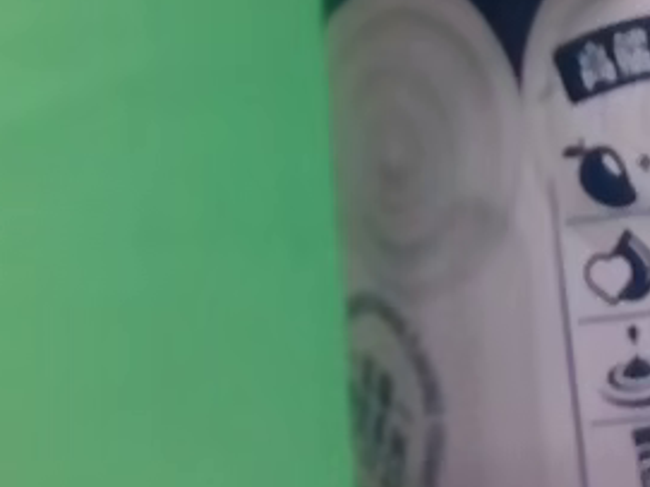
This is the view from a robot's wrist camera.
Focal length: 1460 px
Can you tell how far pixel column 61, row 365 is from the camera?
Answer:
Approximately 0.454 metres.
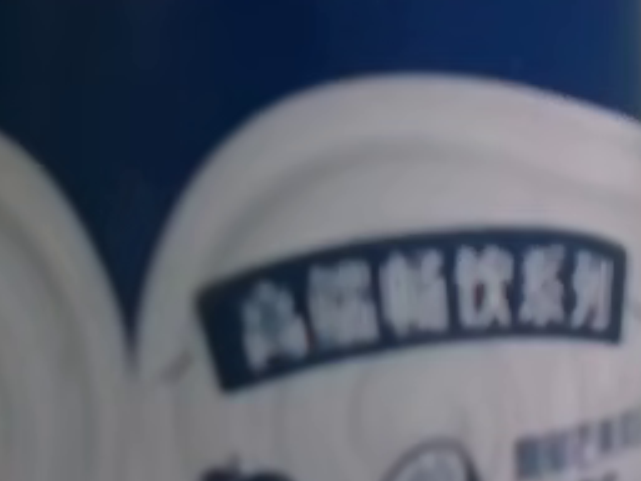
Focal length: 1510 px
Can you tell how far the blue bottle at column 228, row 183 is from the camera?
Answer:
Approximately 0.079 metres.
